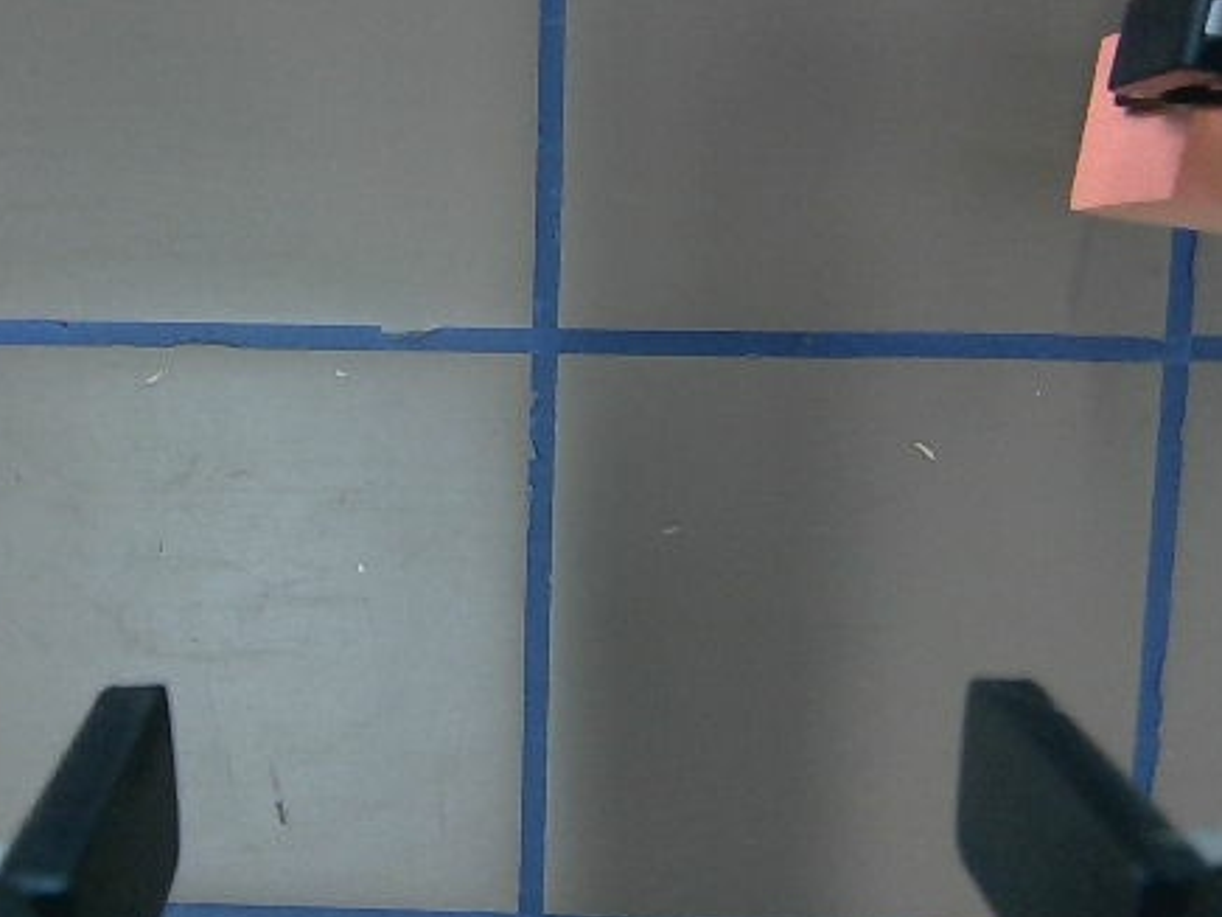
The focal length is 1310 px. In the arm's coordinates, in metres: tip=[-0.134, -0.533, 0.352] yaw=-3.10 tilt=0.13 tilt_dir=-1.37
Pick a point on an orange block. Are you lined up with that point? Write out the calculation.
Orange block: pixel (1206, 169)
Going straight down, the gripper lands at: (541, 419)
Error right in the image ≈ 0.190 m
Error up in the image ≈ 0.082 m
Image right, in the arm's axes = (cos(yaw), sin(yaw)) = (cos(-3.10), sin(-3.10)) = (-0.999, -0.042)
Image up, in the arm's axes = (-sin(yaw), cos(yaw)) = (0.042, -0.999)
Move = error right * image right + error up * image up = 0.190 * (-0.999, -0.042) + 0.082 * (0.042, -0.999) = (-0.186, -0.090) m
Goal = tip + move = (-0.134, -0.533) + (-0.186, -0.090) = (-0.320, -0.623) m
Distance to move = sqrt((-0.186)^2 + (-0.090)^2) = 0.207 m
Lined up (within 0.02 m)? 0.207 >= 0.02, so no
